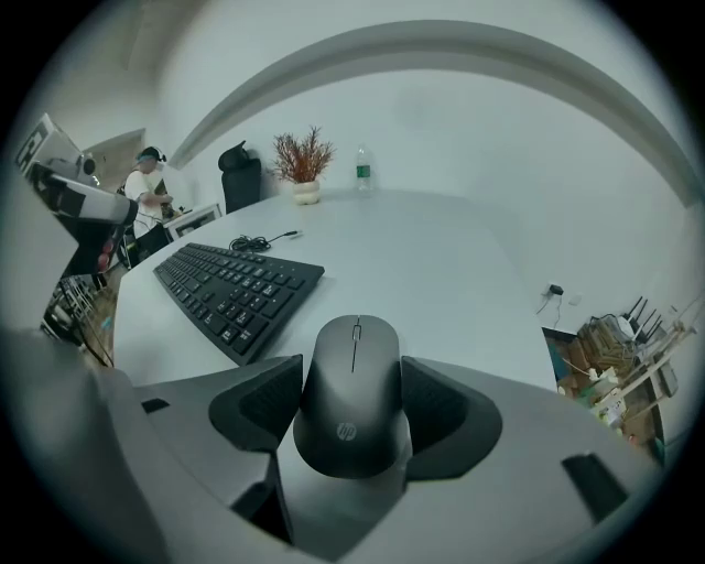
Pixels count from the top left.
**Would the spot at column 357, row 145 be farther from the viewpoint than the spot at column 350, row 282? (yes/no)**
Yes

**How far into the scene is the spot at column 378, row 314, counting from the camera? (in meters) Use a full sentence.**
The image puts the spot at column 378, row 314 at a depth of 0.151 m.

**Which one is farther, camera-wise: the spot at column 459, row 213 or the spot at column 260, row 207? Use a full sentence.**
For the spot at column 459, row 213 versus the spot at column 260, row 207, the deeper object is the spot at column 260, row 207.

**How far is the spot at column 311, row 193 from where the picture was taken? (in meters) Use a full sentence.**
The estimated depth of the spot at column 311, row 193 from the camera is 0.550 m.

**Less than 0.3 m between the lens and the spot at column 467, row 171? (yes/no)**
No

**Not the pixel distance, the real one: how far is the spot at column 357, row 145 from the spot at column 459, row 213? (in meters) Use a full sentence.**
The 3D distance between the spot at column 357, row 145 and the spot at column 459, row 213 comes to 0.596 m.

